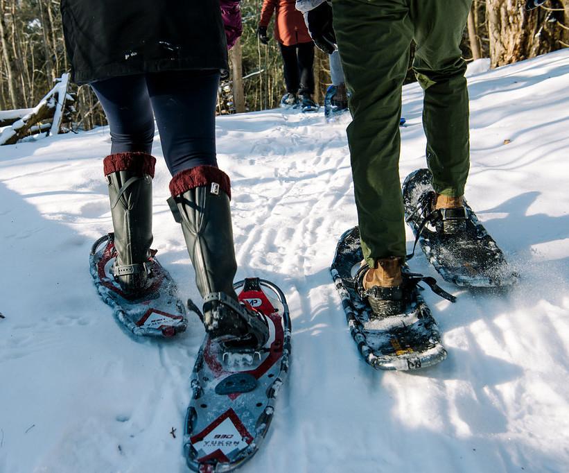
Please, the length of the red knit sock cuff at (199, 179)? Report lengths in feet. 0.4
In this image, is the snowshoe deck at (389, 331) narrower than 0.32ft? No
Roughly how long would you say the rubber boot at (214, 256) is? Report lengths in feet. 1.3
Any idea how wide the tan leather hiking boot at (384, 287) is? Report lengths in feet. 0.3
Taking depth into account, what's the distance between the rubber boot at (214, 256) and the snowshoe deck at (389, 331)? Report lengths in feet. 1.6
